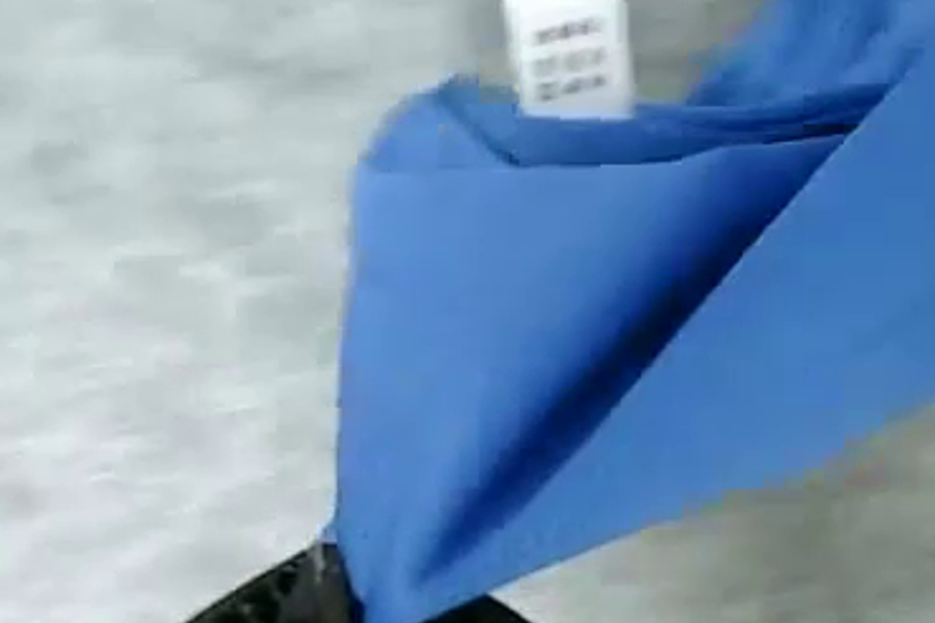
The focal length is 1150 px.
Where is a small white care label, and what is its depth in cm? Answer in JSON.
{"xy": [566, 44], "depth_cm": 21.4}
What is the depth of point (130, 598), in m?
0.25
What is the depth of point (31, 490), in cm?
24.6
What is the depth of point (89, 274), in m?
0.23
